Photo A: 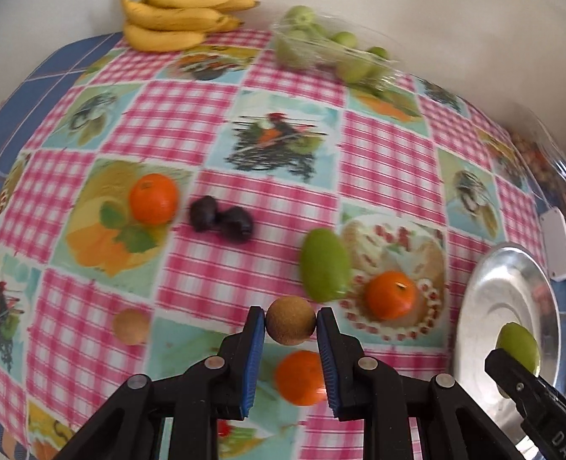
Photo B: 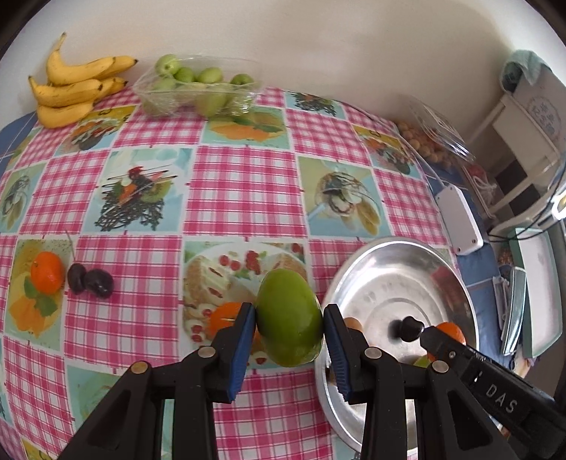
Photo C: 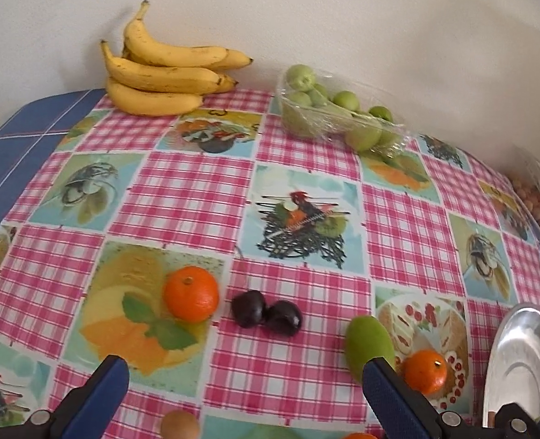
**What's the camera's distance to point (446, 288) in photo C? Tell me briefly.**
I'd estimate 0.243 meters.

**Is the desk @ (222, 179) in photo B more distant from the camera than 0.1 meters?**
yes

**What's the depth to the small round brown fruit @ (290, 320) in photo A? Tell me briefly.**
Roughly 0.113 meters.

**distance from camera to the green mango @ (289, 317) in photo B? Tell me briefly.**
0.107 meters, roughly.

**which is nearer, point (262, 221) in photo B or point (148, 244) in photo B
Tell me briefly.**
Point (148, 244) in photo B, I think.

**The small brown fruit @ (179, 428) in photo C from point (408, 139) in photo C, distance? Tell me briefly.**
approx 0.377 meters

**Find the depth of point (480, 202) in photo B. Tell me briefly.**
It's about 0.424 meters away.

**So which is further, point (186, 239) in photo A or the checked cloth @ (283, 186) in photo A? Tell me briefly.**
It's the checked cloth @ (283, 186) in photo A.

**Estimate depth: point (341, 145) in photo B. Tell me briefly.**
0.321 meters.

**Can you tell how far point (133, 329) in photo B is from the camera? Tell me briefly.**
I'd estimate 0.148 meters.

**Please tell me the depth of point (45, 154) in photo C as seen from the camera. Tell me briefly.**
Around 0.308 meters.

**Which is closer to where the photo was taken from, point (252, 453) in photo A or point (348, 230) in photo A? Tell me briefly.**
Point (252, 453) in photo A is in front.

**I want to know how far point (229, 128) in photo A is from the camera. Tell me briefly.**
It's about 0.240 meters away.

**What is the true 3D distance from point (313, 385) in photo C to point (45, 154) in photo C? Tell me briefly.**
Just about 0.442 meters.

